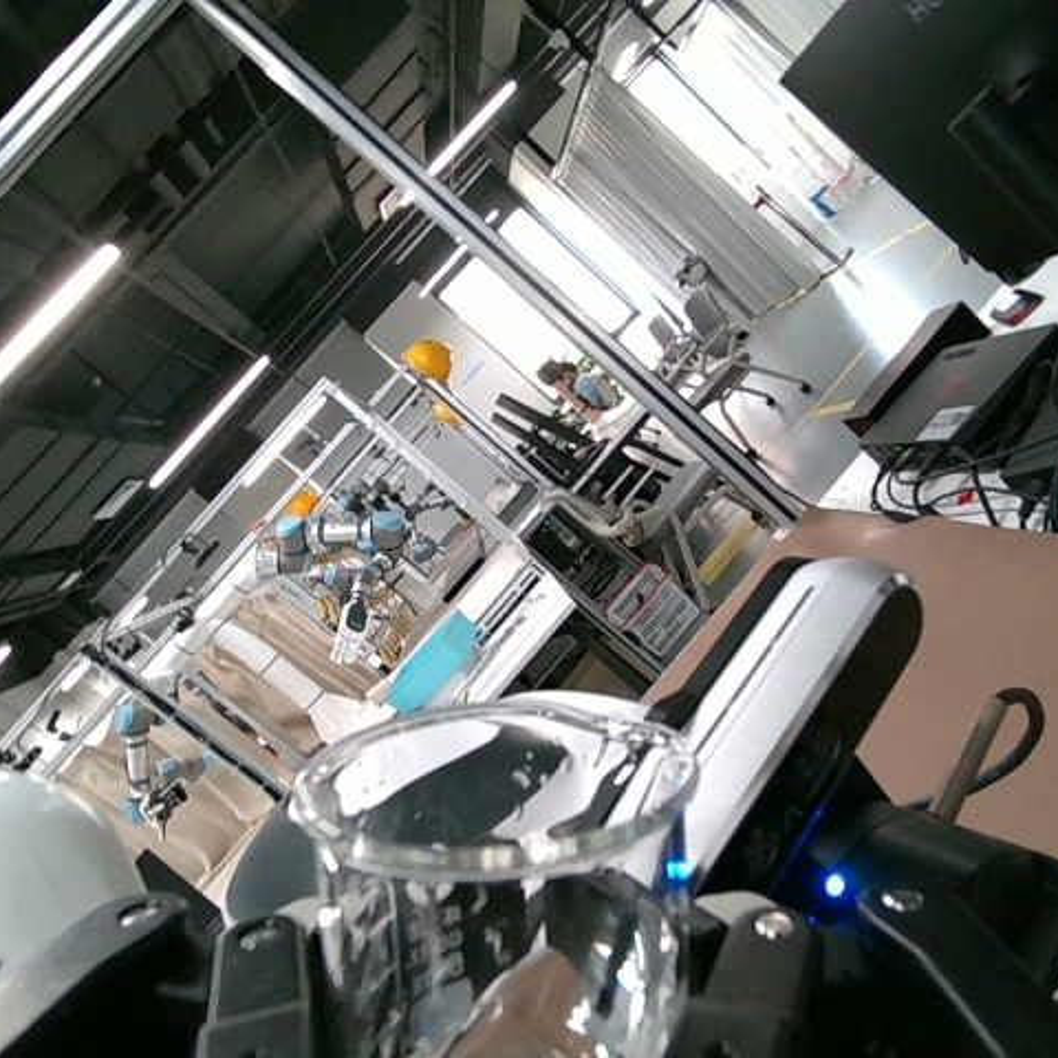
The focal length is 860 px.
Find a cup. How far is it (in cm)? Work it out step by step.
Location: (505, 876)
Edge pixels: (320, 878), (686, 878)
Size in the image = 686 - 320 = 366 px
Physical size ~ 4.7 cm
Depth = focal length * physical size / size in the image = 860 * 4.7 / 366 = 11.0 cm
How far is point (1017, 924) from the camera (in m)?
0.18
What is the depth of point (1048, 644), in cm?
66.4
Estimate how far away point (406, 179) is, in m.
1.16
